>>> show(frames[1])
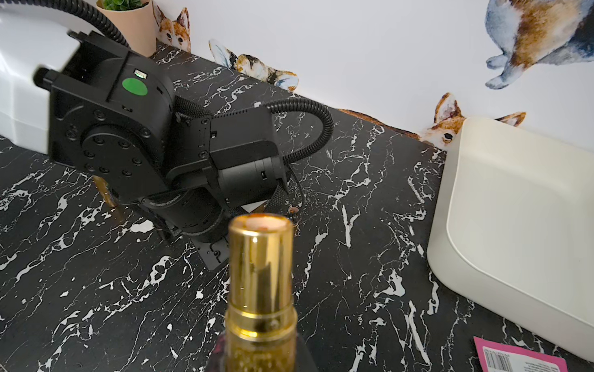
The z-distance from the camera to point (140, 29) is 27 inches.
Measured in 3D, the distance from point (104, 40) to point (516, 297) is 19 inches.
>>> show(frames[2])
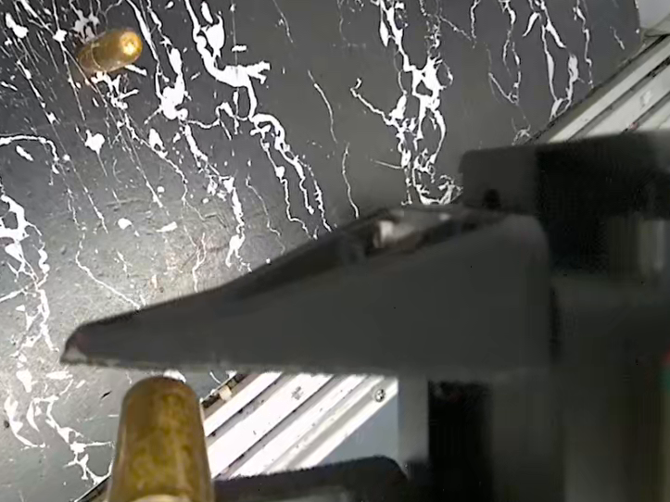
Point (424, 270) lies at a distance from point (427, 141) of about 17 inches.
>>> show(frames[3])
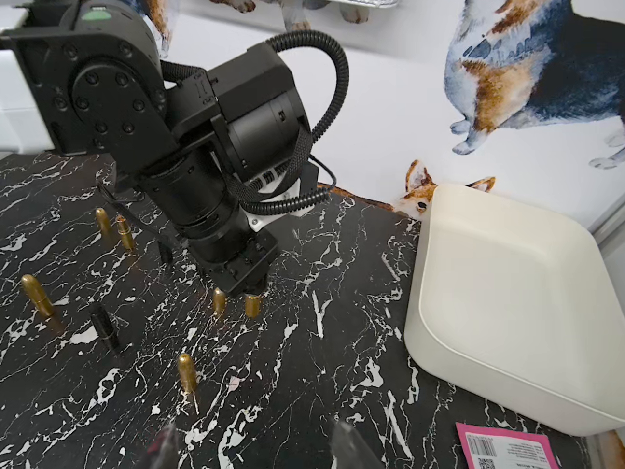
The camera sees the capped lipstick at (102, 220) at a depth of 20 inches.
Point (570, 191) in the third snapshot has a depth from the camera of 25 inches.
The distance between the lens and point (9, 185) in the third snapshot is 22 inches.
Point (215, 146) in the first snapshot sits 8 inches from the camera.
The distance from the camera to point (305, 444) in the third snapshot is 14 inches.
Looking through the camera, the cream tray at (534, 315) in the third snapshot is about 22 inches away.
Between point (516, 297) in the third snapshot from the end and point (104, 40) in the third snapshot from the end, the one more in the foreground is point (104, 40) in the third snapshot from the end.
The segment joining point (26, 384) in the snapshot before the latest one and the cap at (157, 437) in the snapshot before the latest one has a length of 11 inches.
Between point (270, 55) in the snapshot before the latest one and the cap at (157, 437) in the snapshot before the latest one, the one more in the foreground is the cap at (157, 437) in the snapshot before the latest one.
